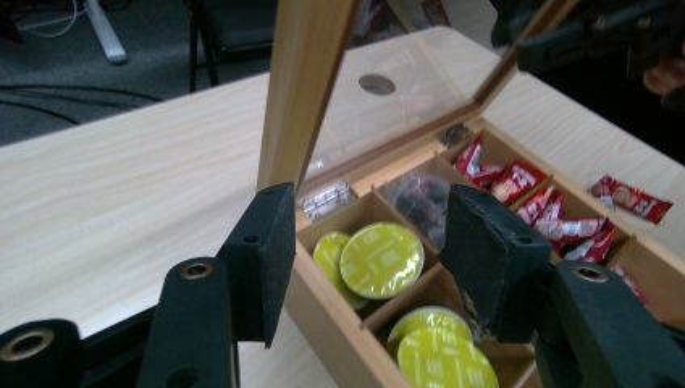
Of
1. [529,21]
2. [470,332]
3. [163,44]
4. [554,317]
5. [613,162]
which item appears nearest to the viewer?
[554,317]

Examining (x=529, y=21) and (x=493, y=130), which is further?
(x=493, y=130)

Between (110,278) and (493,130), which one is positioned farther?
(493,130)

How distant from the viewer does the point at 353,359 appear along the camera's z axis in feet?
0.614

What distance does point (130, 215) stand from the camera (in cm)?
28.8

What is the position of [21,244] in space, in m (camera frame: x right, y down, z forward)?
(-0.239, 0.038, 0.260)

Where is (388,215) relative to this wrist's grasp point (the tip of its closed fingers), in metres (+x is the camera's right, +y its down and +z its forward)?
(0.022, 0.007, 0.128)

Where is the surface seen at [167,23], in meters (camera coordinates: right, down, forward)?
(-0.827, -0.805, 1.642)

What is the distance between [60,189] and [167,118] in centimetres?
11.8

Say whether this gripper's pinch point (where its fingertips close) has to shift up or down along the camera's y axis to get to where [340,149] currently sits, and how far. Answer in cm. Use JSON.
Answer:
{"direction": "up", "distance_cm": 3.6}

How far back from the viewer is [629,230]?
258 millimetres

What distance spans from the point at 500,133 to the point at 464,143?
0.127ft

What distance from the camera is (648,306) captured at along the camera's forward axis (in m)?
0.265

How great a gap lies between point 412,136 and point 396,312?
5.20 inches

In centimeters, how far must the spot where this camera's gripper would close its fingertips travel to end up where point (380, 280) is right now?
10.8

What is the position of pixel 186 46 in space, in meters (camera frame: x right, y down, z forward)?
(-0.694, -0.658, 1.550)

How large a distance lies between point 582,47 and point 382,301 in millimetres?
215

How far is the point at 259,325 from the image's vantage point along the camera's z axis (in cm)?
7.6

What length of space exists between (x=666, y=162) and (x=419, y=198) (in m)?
0.411

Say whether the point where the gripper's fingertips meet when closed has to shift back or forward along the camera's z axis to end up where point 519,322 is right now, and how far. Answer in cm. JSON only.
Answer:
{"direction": "back", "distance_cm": 3.9}

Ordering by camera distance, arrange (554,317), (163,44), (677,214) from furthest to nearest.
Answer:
(163,44), (677,214), (554,317)

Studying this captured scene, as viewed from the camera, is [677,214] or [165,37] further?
[165,37]

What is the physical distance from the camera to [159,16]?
1672 millimetres

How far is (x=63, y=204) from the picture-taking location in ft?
0.938

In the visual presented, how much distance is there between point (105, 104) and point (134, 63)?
0.265 meters

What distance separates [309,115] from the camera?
157 millimetres

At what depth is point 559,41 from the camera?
0.228m
